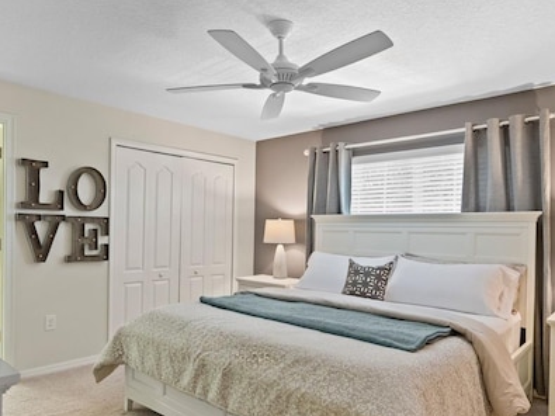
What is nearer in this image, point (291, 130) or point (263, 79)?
point (263, 79)

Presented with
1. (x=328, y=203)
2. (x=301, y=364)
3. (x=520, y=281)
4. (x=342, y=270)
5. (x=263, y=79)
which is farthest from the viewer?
(x=328, y=203)

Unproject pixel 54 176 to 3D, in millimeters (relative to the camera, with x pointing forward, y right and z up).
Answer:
(3688, -1953, 269)

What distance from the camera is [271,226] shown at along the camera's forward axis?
15.4ft

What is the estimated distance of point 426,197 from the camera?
3.90 m

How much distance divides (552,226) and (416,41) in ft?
5.93

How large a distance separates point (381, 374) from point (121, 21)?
2.28 meters

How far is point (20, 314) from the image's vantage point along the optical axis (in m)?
3.42

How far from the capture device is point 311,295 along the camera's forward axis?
311 cm

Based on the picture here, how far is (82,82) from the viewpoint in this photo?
3.40 meters

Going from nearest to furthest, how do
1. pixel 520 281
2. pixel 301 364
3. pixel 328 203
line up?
pixel 301 364 < pixel 520 281 < pixel 328 203

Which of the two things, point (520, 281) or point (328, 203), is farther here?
point (328, 203)

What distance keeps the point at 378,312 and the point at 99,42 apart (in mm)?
2436

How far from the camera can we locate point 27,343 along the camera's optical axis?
344cm

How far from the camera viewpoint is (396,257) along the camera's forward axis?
3.57 m

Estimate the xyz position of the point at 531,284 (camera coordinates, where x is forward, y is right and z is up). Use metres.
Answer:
(3.08, 1.90, -0.58)

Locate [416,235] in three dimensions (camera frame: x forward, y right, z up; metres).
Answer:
(3.72, 1.24, -0.25)

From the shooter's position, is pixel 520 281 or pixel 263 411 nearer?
pixel 263 411

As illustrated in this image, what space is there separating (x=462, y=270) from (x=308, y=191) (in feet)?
6.69

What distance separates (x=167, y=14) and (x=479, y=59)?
1.99 meters

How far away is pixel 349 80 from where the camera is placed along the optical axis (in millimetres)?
3210

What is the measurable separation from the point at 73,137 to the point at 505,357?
3761 mm

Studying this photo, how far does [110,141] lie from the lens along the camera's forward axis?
4.05 m
